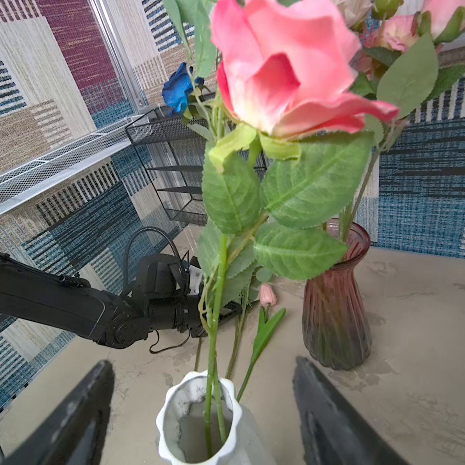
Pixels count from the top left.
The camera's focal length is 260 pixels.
With x growing to the right, is centre_x minus the vase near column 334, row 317's x greater than zero? No.
Would the vase appear on the left or right if this photo were shown mirrored? Left.
